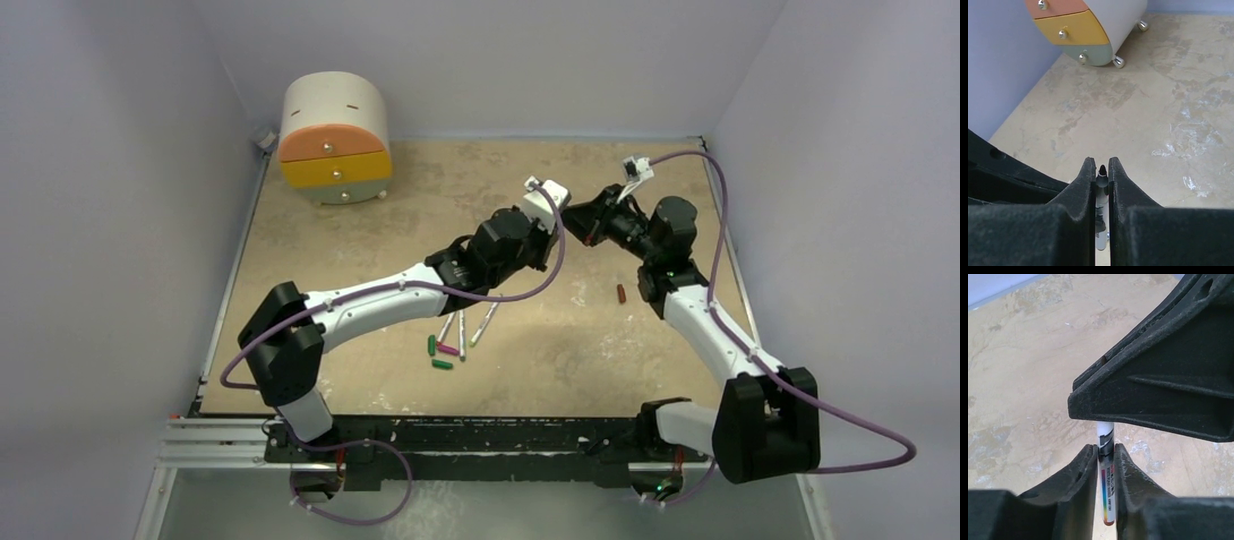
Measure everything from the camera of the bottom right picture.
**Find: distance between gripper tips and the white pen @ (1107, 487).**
About 28 mm straight-line.

